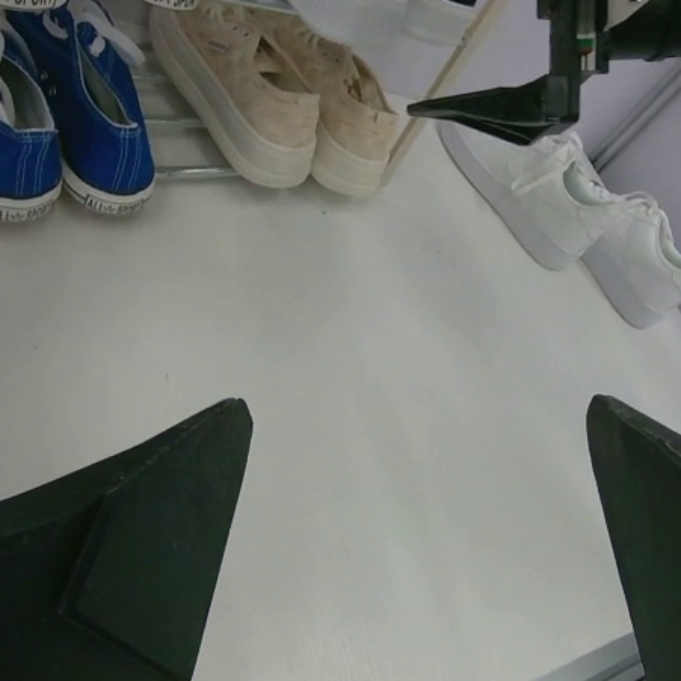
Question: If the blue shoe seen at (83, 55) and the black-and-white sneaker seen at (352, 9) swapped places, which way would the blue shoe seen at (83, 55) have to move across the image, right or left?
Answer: right

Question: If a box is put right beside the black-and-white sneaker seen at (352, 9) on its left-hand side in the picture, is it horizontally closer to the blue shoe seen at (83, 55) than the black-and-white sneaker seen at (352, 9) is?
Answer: yes

